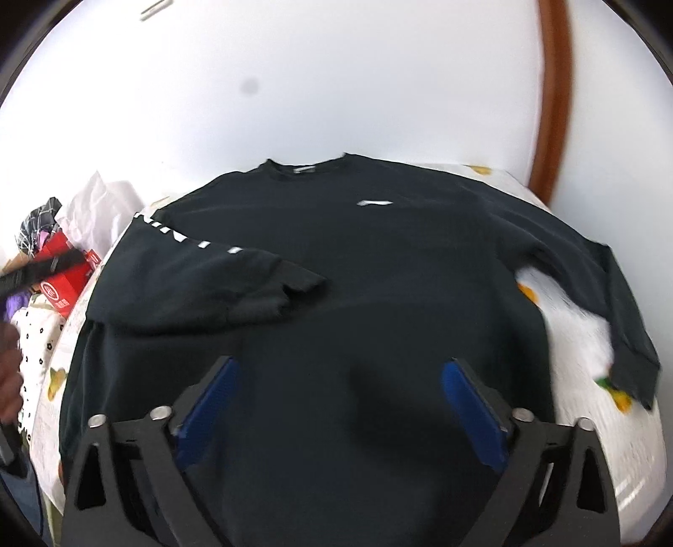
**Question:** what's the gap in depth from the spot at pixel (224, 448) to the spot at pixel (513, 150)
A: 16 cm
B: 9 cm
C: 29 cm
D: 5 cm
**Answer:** C

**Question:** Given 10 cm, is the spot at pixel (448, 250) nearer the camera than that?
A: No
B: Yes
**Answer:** A

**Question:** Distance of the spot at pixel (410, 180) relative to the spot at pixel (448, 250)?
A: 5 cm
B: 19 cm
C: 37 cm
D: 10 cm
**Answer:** B

